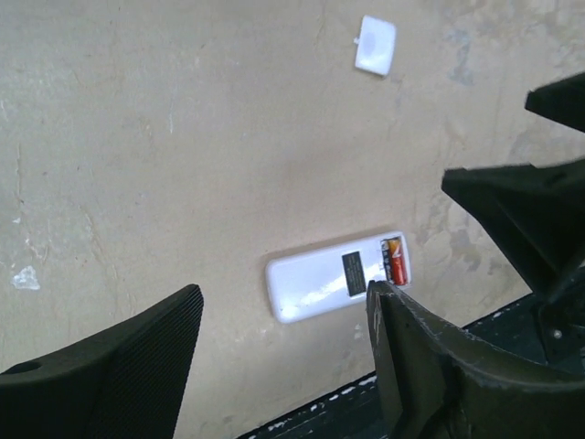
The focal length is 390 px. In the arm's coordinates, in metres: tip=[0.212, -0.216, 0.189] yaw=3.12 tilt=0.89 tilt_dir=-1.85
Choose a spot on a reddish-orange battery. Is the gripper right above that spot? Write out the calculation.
Reddish-orange battery: at (394, 242)
Spot straight below the gripper: (230, 254)
Gap right in the image ≈ 0.146 m
Gap up in the image ≈ 0.009 m
Image right, in the arm's axes = (cos(yaw), sin(yaw)) = (cos(3.12), sin(3.12)) = (-1.000, 0.022)
Image up, in the arm's axes = (-sin(yaw), cos(yaw)) = (-0.022, -1.000)
Move = gap right × image right + gap up × image up = 0.146 × (-1.000, 0.022) + 0.009 × (-0.022, -1.000) = (-0.146, -0.006) m
Goal = tip + move = (0.212, -0.216) + (-0.146, -0.006) = (0.066, -0.222) m
Length of the move = √((-0.146)² + (-0.006)²) = 0.146 m
Lined up (within 0.02 m)? 0.146 ≥ 0.02, so no
